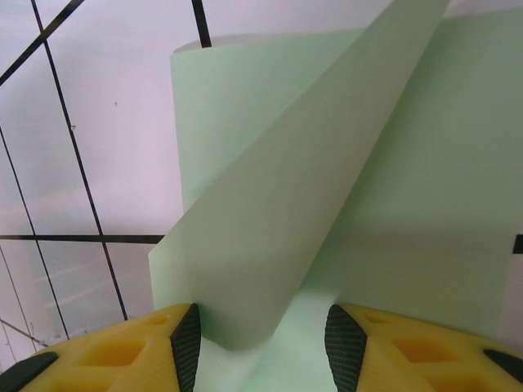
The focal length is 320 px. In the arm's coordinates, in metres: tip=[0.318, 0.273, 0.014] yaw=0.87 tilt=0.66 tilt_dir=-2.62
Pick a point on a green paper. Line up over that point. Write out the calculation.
Green paper: at (237, 256)
Spot straight below the gripper: (283, 305)
Error right in the image: about -0.013 m
Error up in the image: about 0.015 m
Image right, in the arm's axes = (cos(yaw), sin(yaw)) = (cos(0.87), sin(0.87)) = (0.645, 0.764)
Image up, in the arm's axes = (-sin(yaw), cos(yaw)) = (-0.764, 0.645)
Move = error right * image right + error up * image up = -0.013 * (0.645, 0.764) + 0.015 * (-0.764, 0.645) = (-0.020, 0.000) m
Goal = tip + move = (0.318, 0.273) + (-0.020, 0.000) = (0.298, 0.273) m
Length of the move = sqrt((-0.020)^2 + 0.000^2) = 0.02000 m
Lined up before moving (within 0.02 m)? 0.02000 >= 0.02, so no
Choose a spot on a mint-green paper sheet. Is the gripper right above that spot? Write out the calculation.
Mint-green paper sheet: at (274, 149)
Spot straight below the gripper: (283, 305)
Error right in the image: about -0.001 m
Error up in the image: about 0.048 m
Image right, in the arm's axes = (cos(yaw), sin(yaw)) = (cos(0.87), sin(0.87)) = (0.645, 0.764)
Image up, in the arm's axes = (-sin(yaw), cos(yaw)) = (-0.764, 0.645)
Move = error right * image right + error up * image up = -0.001 * (0.645, 0.764) + 0.048 * (-0.764, 0.645) = (-0.037, 0.030) m
Goal = tip + move = (0.318, 0.273) + (-0.037, 0.030) = (0.281, 0.303) m
Length of the move = sqrt((-0.037)^2 + 0.030^2) = 0.048 m
Lined up (within 0.02 m)? 0.048 >= 0.02, so no
